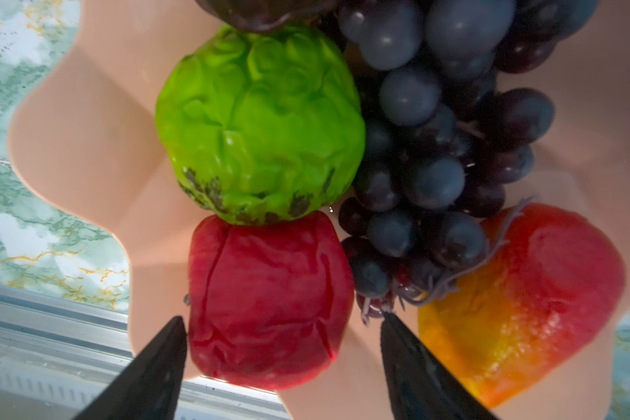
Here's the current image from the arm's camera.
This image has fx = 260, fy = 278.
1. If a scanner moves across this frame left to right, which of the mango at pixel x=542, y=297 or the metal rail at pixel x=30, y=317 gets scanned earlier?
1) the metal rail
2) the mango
1
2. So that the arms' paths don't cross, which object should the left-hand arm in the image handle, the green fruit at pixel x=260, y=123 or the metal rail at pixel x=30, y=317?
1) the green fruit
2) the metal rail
2
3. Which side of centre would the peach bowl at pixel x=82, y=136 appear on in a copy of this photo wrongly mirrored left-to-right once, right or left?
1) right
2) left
1
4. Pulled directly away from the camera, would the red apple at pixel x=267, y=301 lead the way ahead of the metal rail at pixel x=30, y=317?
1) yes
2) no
2
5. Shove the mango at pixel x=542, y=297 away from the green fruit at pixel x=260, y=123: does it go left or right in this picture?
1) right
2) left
1
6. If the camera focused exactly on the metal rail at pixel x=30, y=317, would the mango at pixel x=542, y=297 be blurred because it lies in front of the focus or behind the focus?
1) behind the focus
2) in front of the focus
2
